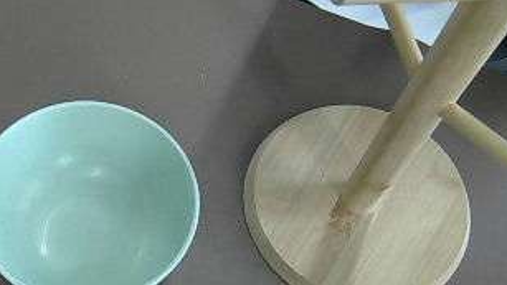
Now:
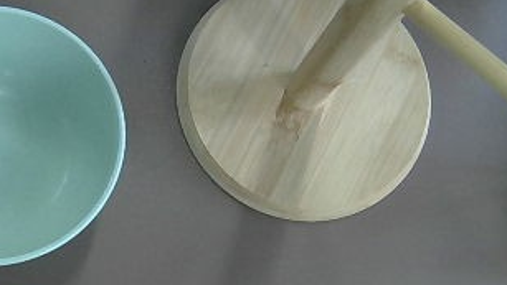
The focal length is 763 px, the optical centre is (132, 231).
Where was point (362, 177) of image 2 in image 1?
[406, 276]
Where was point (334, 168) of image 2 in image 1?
[381, 266]
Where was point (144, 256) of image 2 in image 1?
out of view
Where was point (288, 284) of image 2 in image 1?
out of view
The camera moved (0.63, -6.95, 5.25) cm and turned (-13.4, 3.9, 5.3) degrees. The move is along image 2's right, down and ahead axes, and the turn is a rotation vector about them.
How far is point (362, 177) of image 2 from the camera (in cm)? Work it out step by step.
Match in image 1: (406, 276)
Lens distortion: small
Corrected for the turn = (406, 276) rotated by (13.4, -3.9, -5.3) degrees = (347, 74)
Shift in y = 74 - 177 = -103 px
Pixels from centre = 74 - 231 = -157 px
Depth = (focal length * move down - pixels from centre * move ahead) / shift = (763 * (-6.95) - (-157) * 5.25) / (-103) = (-5302.85 - (-824.25)) / (-103) = -4478.6 / (-103) = 43.5 cm
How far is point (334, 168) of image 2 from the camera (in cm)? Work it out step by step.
Match in image 1: (381, 266)
Lens distortion: small
Corrected for the turn = (381, 266) rotated by (13.4, -3.9, -5.3) degrees = (323, 66)
Shift in y = 66 - 168 = -102 px
Pixels from centre = 66 - 231 = -165 px
Depth = (focal length * move down - pixels from centre * move ahead) / shift = (763 * (-6.95) - (-165) * 5.25) / (-102) = (-5302.85 - (-866.25)) / (-102) = -4436.6 / (-102) = 43.5 cm
